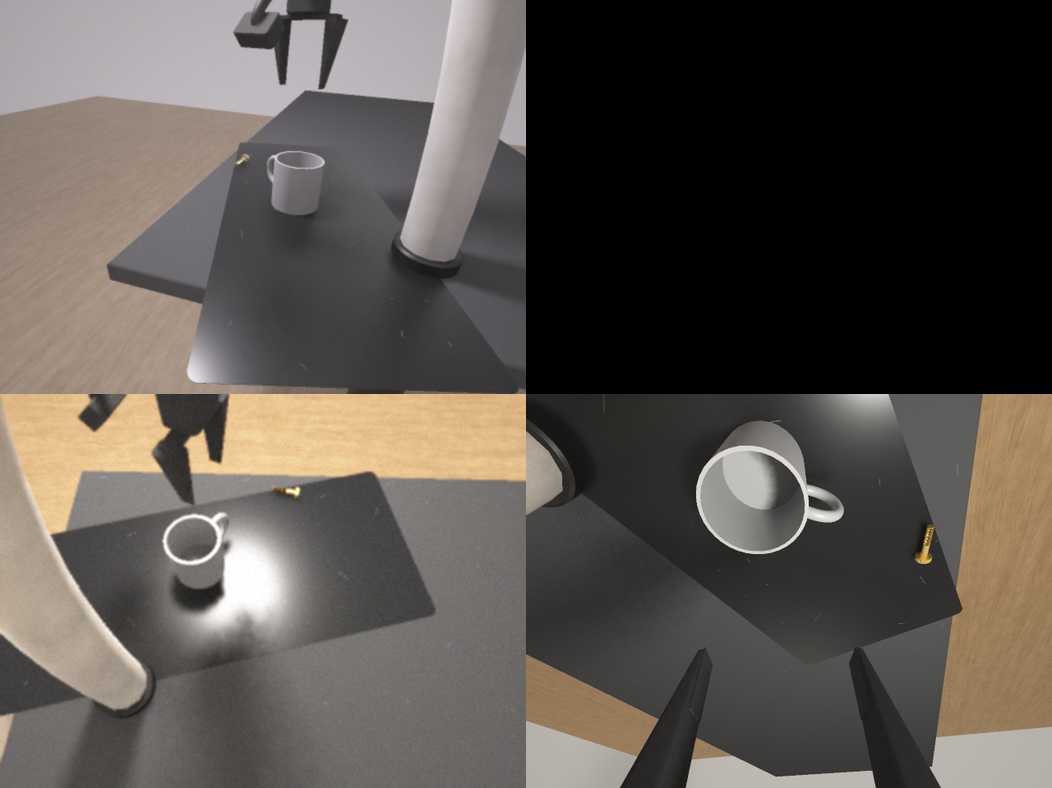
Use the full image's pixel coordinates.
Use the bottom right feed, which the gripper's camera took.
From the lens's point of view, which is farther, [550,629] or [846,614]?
[550,629]

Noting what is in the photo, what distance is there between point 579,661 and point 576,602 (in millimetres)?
209

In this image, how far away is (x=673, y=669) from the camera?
0.53m

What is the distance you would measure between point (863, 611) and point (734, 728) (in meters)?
0.65

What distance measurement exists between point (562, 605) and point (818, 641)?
427 mm

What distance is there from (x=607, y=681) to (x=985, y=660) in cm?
267.3

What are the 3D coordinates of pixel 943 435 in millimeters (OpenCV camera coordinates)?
(143, -144, 225)

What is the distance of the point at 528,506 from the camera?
208 millimetres

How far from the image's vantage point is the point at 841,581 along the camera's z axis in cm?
34.9

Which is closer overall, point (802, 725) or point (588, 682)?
point (588, 682)

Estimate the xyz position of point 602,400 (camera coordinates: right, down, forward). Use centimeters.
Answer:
(-15.9, -16.3, 20.9)

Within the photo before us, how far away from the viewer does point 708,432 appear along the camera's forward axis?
8.83 inches

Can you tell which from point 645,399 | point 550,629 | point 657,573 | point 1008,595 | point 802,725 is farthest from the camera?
point 1008,595

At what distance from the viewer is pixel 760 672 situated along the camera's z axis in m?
0.54

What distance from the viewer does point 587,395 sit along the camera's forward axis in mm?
207

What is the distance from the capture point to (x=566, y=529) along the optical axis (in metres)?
0.30

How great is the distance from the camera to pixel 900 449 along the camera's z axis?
0.23 m
